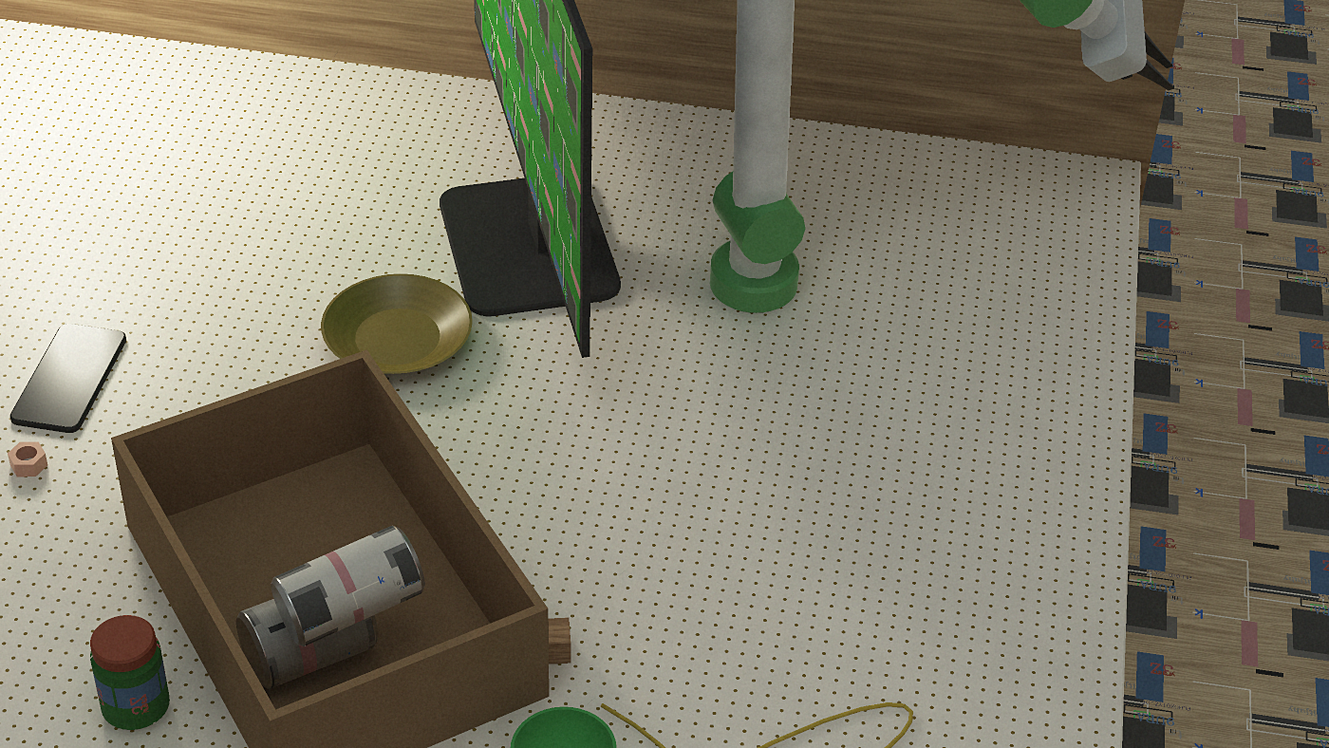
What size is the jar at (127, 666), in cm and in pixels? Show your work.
Physical size: about 10.5 cm
Edge pixels: (117, 616), (140, 729)
Apparent size = sqrt((140 - 117)^2 + (729 - 616)^2) = 115 px
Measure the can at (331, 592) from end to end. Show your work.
Physical size: about 12.8 cm
Edge pixels: (280, 615), (416, 555)
Apparent size = sqrt((416 - 280)^2 + (615 - 555)^2) = 149 px
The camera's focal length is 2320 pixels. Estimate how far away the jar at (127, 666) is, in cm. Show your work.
Depth = focal length * physical size / apparent size = 2320 * 10.5 / 115 = 211.8 cm
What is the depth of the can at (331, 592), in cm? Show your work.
Depth = focal length * physical size / apparent size = 2320 * 12.8 / 149 = 199.3 cm
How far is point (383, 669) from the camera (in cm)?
196.1
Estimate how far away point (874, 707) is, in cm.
209.6
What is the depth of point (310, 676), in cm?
210.4
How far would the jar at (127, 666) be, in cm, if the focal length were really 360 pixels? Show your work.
Depth = focal length * physical size / apparent size = 360 * 10.5 / 115 = 32.9 cm
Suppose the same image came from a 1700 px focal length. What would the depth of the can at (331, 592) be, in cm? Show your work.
Depth = focal length * physical size / apparent size = 1700 * 12.8 / 149 = 146.0 cm
